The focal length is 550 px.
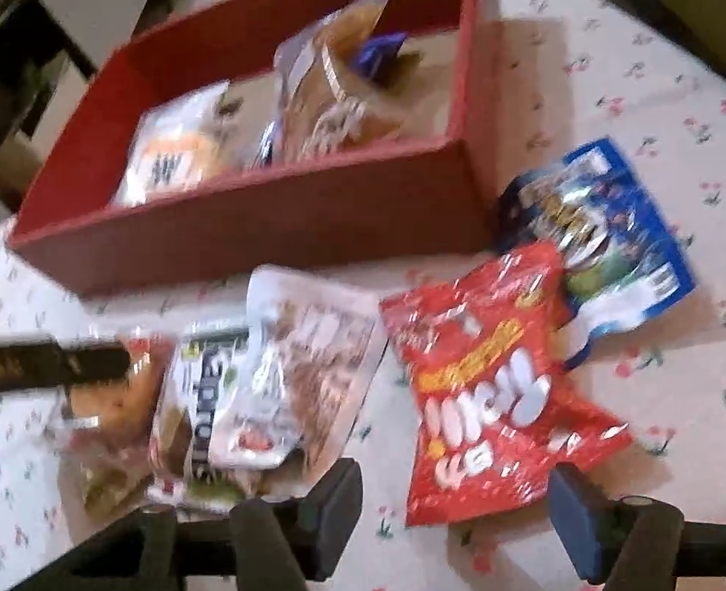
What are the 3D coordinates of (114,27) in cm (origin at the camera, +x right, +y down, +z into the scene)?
(-57.8, -60.2, 105.2)

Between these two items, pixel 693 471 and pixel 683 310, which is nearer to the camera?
pixel 693 471

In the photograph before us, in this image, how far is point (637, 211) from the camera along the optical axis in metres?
0.20

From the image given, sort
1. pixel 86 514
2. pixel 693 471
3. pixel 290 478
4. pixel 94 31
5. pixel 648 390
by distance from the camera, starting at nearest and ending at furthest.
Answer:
pixel 693 471, pixel 648 390, pixel 290 478, pixel 86 514, pixel 94 31

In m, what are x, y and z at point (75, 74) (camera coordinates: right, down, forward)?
(-0.558, -0.423, 0.892)

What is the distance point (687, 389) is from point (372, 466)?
0.12 metres

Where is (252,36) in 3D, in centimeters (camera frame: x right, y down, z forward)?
(-8.1, -17.8, 34.9)

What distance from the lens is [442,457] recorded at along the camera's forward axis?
176mm

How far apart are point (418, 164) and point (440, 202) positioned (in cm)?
2.1

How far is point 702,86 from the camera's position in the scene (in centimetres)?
23.1

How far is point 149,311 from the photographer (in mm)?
295

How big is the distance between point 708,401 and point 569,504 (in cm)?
10.2

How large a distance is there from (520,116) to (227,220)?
15.3 centimetres

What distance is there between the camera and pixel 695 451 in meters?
0.16

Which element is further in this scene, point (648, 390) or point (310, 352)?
point (310, 352)

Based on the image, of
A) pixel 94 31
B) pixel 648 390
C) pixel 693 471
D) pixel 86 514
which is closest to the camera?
pixel 693 471

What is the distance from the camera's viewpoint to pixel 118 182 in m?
0.35

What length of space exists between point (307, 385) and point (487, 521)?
90 mm

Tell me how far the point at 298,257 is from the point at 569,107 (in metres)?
0.15

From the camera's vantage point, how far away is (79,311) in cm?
32.5

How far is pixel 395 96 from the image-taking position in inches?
11.93

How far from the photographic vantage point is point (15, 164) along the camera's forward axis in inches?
29.75

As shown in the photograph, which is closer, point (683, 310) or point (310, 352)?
point (683, 310)
